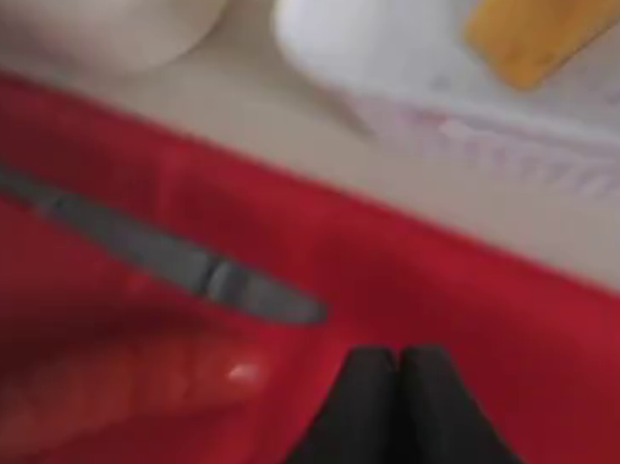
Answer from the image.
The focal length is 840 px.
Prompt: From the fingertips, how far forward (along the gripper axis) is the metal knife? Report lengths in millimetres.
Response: 153 mm

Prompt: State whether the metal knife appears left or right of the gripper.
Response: left

